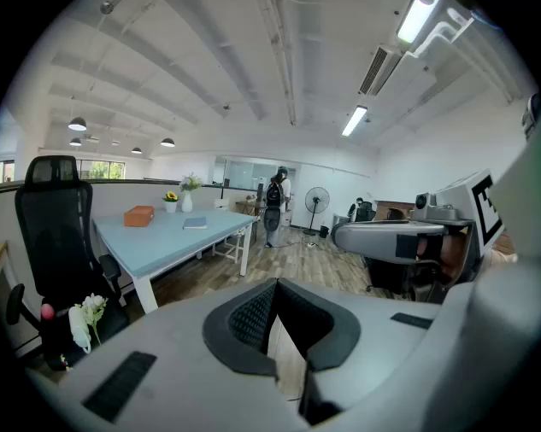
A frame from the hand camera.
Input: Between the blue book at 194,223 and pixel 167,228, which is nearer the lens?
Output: pixel 167,228
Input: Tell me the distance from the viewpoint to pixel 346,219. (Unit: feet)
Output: 10.8 feet
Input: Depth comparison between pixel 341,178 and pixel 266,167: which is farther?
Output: pixel 266,167
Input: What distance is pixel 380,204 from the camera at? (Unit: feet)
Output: 10.1 feet
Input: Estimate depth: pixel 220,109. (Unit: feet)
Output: 11.5 feet
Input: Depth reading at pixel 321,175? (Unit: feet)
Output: 12.4 feet
